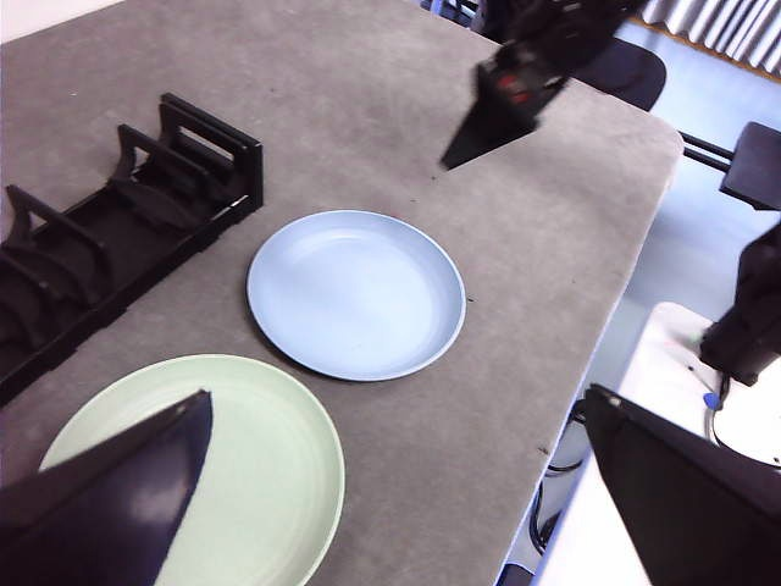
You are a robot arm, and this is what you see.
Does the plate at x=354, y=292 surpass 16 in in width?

nope

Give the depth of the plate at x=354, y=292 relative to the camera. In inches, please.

roughly 21.1 in

